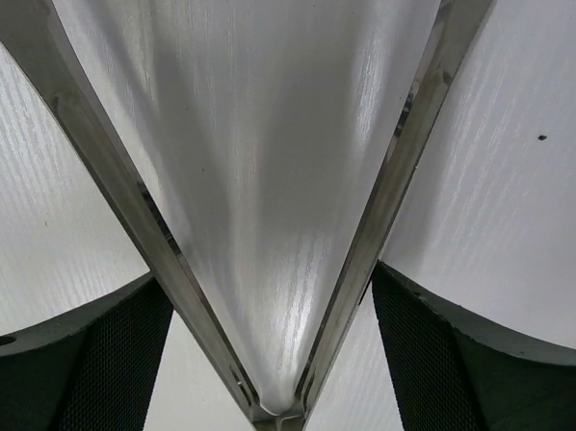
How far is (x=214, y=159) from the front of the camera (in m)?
0.12

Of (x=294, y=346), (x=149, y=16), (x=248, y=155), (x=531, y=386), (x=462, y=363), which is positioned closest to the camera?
(x=531, y=386)

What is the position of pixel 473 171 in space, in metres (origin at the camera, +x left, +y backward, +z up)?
(-0.061, -0.125, 0.014)

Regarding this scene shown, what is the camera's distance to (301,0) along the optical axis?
0.325ft

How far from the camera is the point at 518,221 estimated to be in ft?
0.45

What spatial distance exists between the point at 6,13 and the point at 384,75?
4.06 inches

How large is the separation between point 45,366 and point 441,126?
0.12 metres

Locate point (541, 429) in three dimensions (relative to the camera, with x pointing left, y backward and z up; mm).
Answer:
(-39, -58, -33)

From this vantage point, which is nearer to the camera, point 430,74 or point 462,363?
point 462,363

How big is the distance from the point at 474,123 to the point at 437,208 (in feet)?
0.10

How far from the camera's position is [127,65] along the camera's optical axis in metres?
0.11

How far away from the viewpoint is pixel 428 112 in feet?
0.38

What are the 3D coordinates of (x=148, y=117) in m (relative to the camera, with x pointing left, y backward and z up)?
(0.043, -0.116, 0.030)

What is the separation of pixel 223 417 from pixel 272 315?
0.281ft

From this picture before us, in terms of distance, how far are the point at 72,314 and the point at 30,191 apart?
0.207 ft

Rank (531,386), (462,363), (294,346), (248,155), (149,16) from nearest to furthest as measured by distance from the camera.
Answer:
(531,386) → (462,363) → (149,16) → (248,155) → (294,346)

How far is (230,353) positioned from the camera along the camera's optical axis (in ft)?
0.56

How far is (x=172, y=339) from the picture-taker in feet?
0.56

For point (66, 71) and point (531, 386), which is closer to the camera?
point (531, 386)

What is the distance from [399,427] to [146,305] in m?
0.17

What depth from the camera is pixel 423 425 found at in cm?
9.7

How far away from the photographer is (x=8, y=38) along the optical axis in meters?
0.10
